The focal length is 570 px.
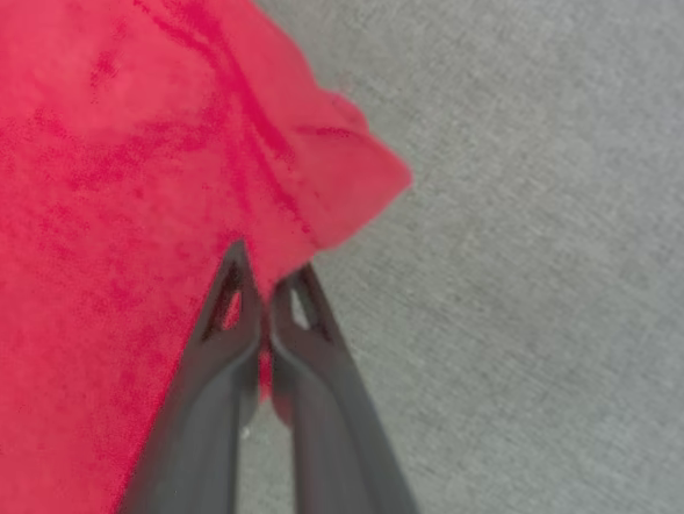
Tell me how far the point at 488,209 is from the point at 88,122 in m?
0.107

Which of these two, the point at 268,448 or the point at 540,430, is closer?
the point at 268,448

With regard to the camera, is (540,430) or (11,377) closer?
(11,377)

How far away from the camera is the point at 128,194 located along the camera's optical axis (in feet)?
0.433

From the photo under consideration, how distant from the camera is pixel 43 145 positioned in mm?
126

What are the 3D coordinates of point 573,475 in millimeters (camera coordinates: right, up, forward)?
(67, -64, 182)

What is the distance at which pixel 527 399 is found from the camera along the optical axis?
0.567ft

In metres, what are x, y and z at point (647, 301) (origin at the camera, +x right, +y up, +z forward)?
(0.089, -0.013, 0.183)

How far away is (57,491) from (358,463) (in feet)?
0.340

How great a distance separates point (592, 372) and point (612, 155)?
0.207 ft

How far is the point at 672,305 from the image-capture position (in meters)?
0.187

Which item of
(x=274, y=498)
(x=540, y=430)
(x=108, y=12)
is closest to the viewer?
(x=108, y=12)

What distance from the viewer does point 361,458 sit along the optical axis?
0.213ft

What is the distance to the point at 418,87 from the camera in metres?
0.151

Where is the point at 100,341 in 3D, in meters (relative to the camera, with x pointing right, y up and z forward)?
(-0.059, -0.021, 0.133)

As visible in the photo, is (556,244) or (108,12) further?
(556,244)

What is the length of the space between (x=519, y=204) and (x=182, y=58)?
98 mm

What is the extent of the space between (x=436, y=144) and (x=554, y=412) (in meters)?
0.085

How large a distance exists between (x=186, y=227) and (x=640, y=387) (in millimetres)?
144

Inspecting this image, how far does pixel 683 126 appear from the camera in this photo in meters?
0.182

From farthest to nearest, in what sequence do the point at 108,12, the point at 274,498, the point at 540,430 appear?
the point at 540,430 > the point at 274,498 > the point at 108,12

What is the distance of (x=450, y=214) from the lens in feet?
0.517

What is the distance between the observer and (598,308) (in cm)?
17.7
